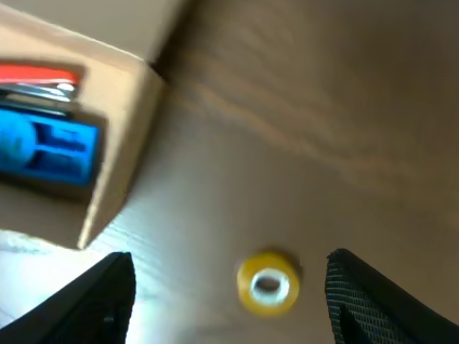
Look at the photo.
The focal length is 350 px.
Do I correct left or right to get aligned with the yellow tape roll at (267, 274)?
right
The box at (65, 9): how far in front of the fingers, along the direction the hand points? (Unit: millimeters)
181
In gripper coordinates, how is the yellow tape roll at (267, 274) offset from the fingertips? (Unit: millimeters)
right by 37, down by 177 and forward by 182
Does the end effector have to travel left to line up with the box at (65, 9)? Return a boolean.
true
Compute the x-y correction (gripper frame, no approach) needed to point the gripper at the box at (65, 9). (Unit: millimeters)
left by 111 and up by 59
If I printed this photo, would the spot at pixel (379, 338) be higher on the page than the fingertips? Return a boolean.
false
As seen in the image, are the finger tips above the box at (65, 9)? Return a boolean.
false
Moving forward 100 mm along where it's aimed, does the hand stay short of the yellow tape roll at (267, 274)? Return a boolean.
true
